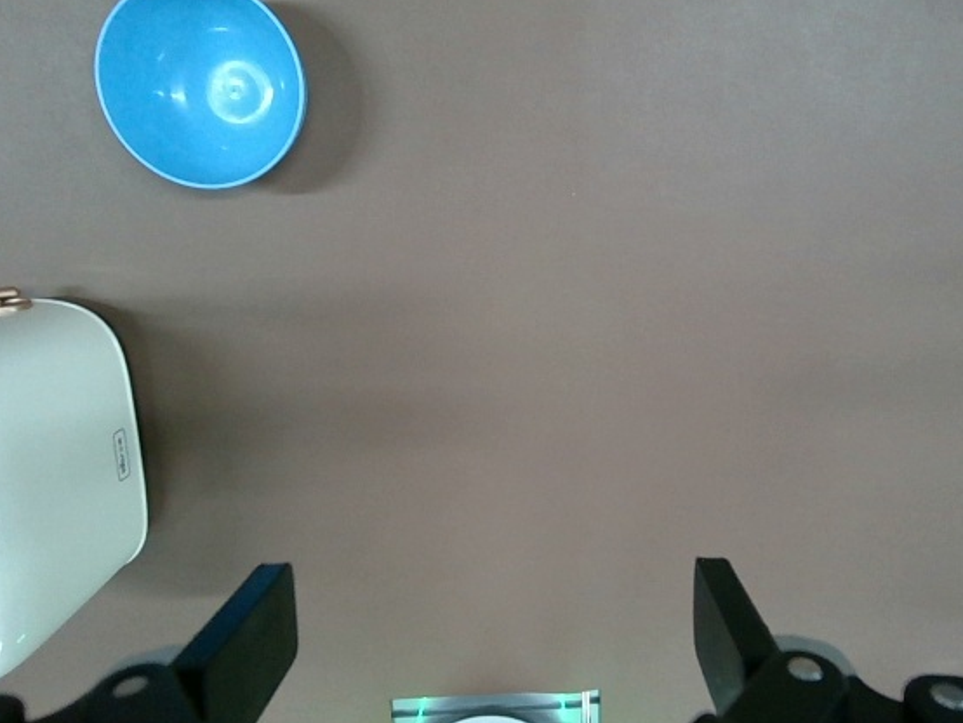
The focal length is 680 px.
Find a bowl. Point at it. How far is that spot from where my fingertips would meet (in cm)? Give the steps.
Where the fingertips would meet: pixel (498, 573), depth ≈ 16.4 cm
Bowl: pixel (200, 86), depth ≈ 47.8 cm
Ahead = object depth - fingertip depth = 47.8 - 16.4 = 31.4 cm
Right of the fingertips ≈ -23.3 cm
Down from the fingertips ≈ -22.9 cm
Straight-line distance = √(ahead² + right² + down²) = √(31.4² + (-23.3)² + (-22.9)²) = 45.3 cm
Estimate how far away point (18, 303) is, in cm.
48.6
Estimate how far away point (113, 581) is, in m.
0.581
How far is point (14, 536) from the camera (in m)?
0.410
